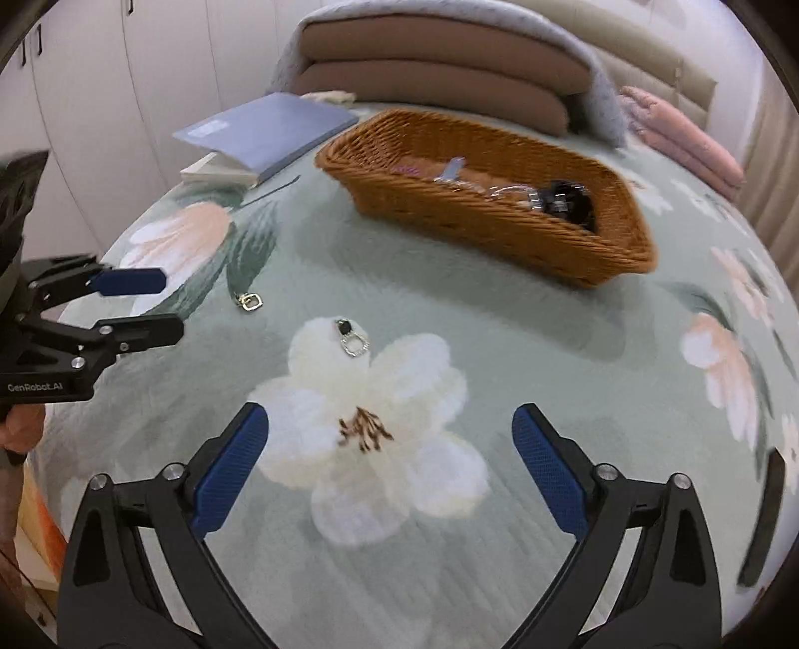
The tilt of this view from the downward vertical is 36°.
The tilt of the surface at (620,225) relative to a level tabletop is 69°.
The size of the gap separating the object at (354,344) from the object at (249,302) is 2.4 inches.
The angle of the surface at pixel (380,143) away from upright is 21°.
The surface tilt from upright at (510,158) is 20°.
